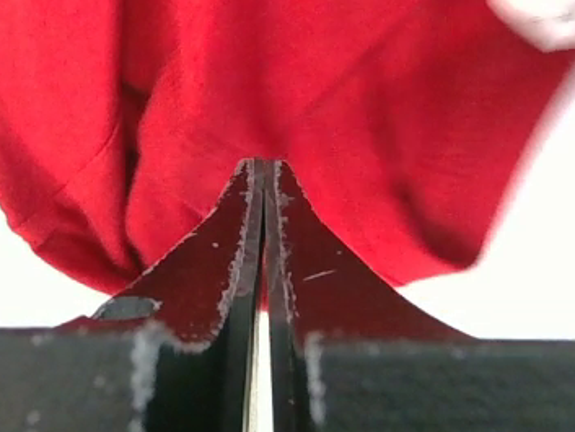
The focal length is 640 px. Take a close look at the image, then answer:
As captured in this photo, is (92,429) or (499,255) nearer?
(92,429)

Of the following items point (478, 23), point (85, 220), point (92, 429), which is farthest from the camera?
point (85, 220)

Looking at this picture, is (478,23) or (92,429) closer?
(92,429)

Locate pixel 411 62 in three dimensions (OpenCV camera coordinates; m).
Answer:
(0.033, -0.041, 0.170)

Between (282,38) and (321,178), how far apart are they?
0.04m

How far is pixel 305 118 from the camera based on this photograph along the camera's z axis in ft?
0.60

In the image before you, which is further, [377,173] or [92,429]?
[377,173]

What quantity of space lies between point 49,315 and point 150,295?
0.644 ft

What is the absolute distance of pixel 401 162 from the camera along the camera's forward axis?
0.18m

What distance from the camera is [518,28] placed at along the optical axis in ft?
0.53

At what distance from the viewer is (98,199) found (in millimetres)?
208

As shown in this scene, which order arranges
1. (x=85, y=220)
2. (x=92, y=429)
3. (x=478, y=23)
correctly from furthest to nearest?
1. (x=85, y=220)
2. (x=478, y=23)
3. (x=92, y=429)

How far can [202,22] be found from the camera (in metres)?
0.17

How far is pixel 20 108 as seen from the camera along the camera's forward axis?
207mm

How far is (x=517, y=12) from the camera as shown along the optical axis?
15.9 centimetres

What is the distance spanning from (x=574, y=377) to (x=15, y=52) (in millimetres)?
199

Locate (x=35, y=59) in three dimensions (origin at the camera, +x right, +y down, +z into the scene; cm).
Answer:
(-7.9, -4.9, 19.3)

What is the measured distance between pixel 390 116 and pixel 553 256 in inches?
2.52

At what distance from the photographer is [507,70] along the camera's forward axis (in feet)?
0.55

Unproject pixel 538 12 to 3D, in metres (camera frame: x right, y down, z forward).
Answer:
(0.062, -0.050, 0.157)

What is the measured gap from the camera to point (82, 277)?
0.22m

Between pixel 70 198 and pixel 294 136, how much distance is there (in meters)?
0.08
